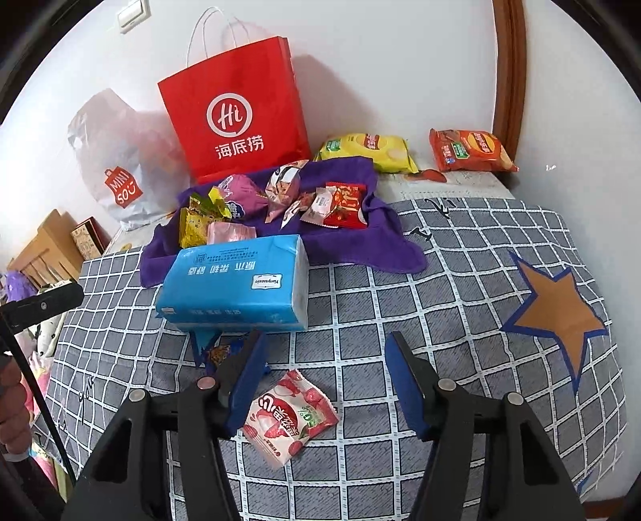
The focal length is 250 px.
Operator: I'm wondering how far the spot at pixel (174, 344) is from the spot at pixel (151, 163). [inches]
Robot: 13.8
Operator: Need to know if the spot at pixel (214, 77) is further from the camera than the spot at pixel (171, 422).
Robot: Yes
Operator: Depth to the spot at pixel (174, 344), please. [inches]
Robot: 9.5
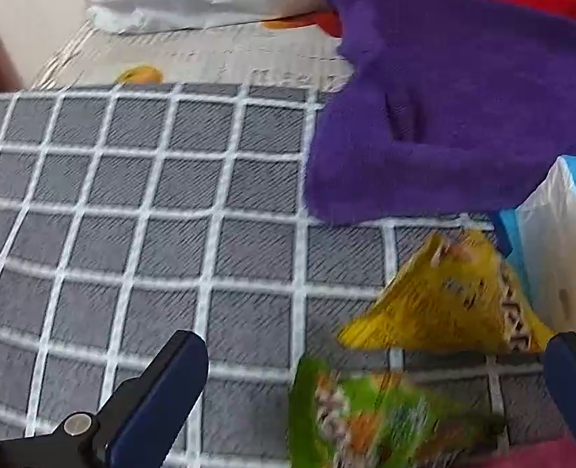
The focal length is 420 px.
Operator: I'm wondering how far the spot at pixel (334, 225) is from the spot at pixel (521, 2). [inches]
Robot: 11.1
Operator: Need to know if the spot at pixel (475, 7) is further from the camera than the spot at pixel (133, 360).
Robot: Yes
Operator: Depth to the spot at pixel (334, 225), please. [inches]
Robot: 8.1
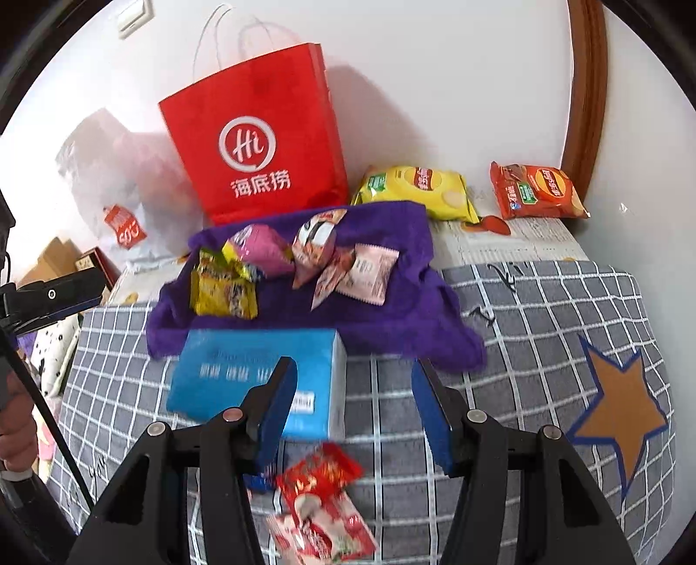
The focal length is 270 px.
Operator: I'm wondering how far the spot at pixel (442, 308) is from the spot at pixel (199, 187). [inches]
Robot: 15.2
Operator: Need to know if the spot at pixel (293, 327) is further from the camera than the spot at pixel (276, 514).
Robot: Yes
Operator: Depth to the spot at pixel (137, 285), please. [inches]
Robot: 15.5
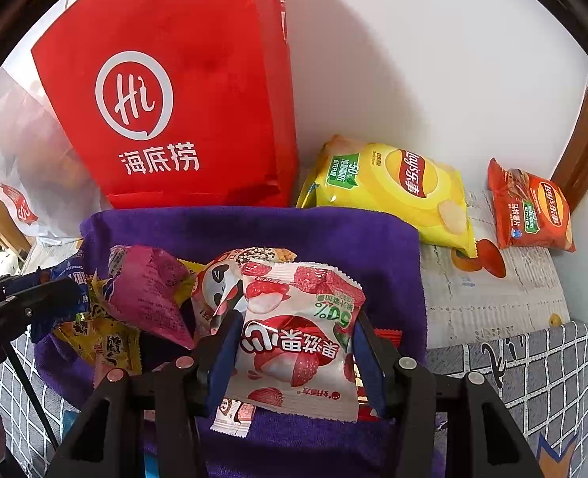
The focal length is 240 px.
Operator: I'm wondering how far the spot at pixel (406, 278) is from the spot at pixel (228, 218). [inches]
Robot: 6.2
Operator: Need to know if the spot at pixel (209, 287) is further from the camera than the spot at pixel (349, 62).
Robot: No
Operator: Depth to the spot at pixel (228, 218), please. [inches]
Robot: 8.4
